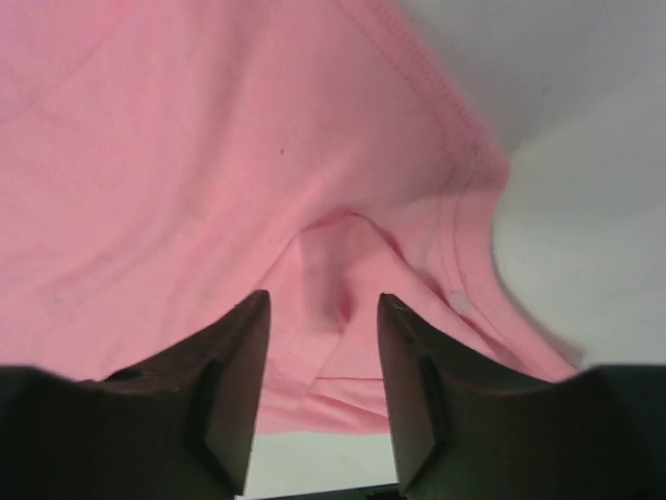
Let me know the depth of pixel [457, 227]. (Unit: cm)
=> 17.9 cm.
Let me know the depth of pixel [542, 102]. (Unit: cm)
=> 14.1 cm.
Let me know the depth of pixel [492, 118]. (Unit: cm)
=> 14.7 cm.
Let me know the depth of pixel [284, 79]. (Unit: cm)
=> 15.0 cm.
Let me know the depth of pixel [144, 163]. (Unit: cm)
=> 18.4 cm.
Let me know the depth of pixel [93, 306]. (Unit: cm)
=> 26.3 cm.
